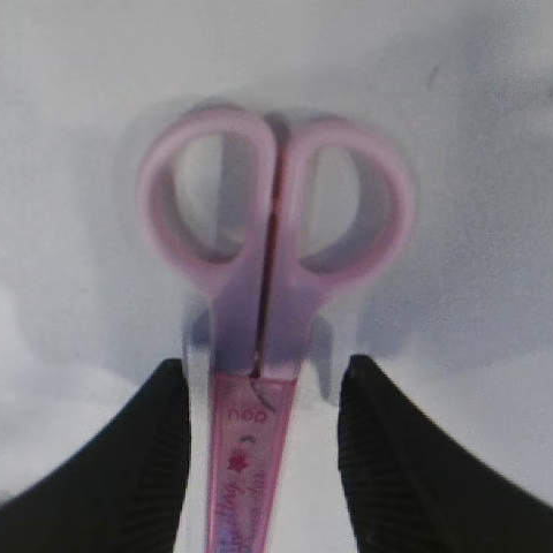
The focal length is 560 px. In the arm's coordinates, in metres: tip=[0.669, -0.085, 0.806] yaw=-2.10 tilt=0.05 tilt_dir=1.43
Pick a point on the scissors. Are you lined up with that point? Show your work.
Scissors: at (265, 296)
Going straight down, the gripper lands at: (260, 373)
Offset right in the picture ≈ 0.001 m
Offset up in the picture ≈ 0.017 m
Picture right, in the arm's axes = (cos(yaw), sin(yaw)) = (cos(-2.10), sin(-2.10)) = (-0.505, -0.863)
Picture up, in the arm's axes = (-sin(yaw), cos(yaw)) = (0.863, -0.505)
Move = offset right * picture right + offset up * picture up = 0.001 * (-0.505, -0.863) + 0.017 * (0.863, -0.505) = (0.014, -0.009) m
New position = tip + move = (0.669, -0.085) + (0.014, -0.009) = (0.683, -0.094) m
Distance to move = sqrt(0.014^2 + (-0.009)^2) = 0.017 m
Lined up (within 0.02 m)? 0.017 < 0.02, so yes
